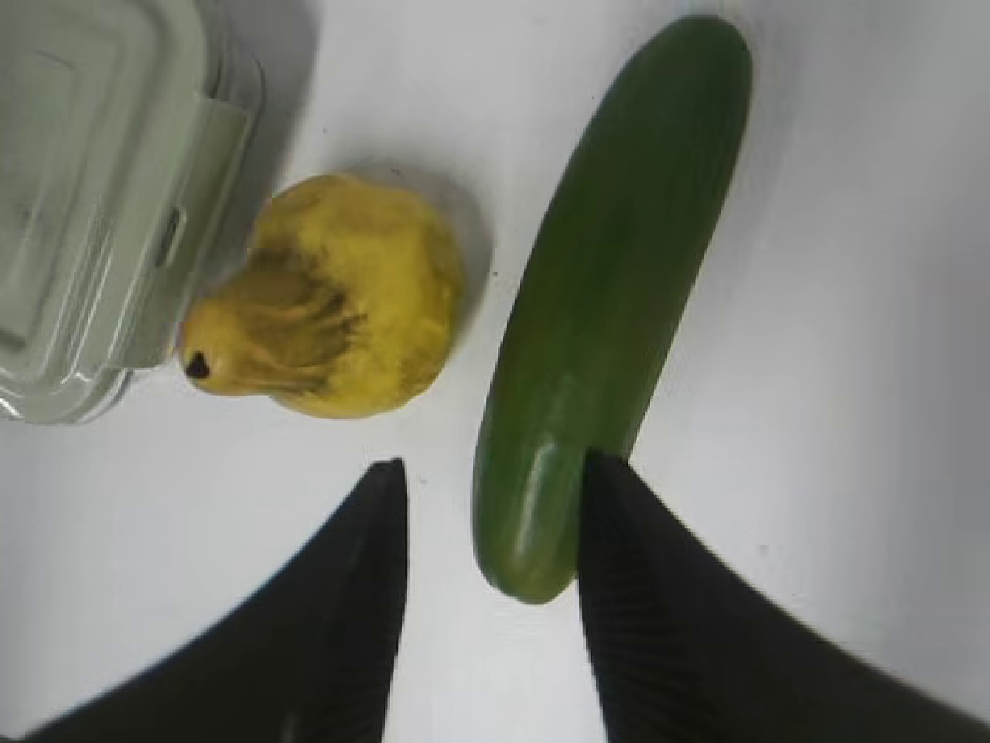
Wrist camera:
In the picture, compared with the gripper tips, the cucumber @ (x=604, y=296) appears higher.
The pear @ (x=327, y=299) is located 9.6 cm from the end effector's fingertips.
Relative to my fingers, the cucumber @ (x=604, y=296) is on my right.
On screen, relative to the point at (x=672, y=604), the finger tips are higher.
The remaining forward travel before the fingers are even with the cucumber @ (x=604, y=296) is 9.6 cm.
